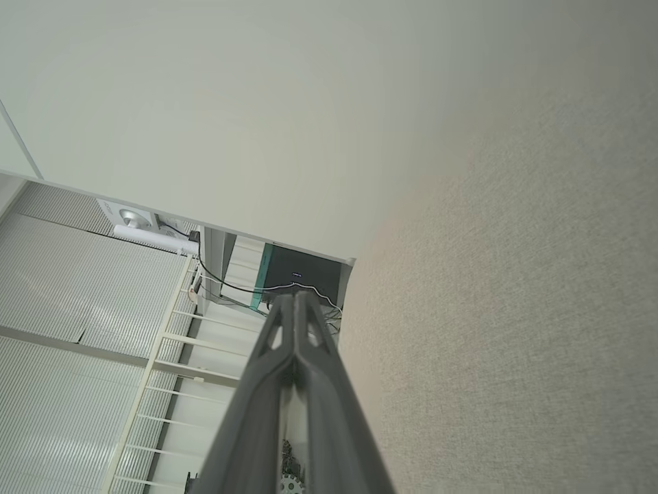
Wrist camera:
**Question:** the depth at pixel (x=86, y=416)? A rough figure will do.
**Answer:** about 210 cm

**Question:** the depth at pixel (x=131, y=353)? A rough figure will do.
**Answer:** about 235 cm

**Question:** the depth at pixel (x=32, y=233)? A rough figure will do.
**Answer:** about 247 cm

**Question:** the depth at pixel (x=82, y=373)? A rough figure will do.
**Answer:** about 221 cm

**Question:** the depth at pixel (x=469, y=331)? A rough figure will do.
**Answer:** about 28 cm

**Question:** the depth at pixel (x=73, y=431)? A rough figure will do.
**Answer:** about 204 cm

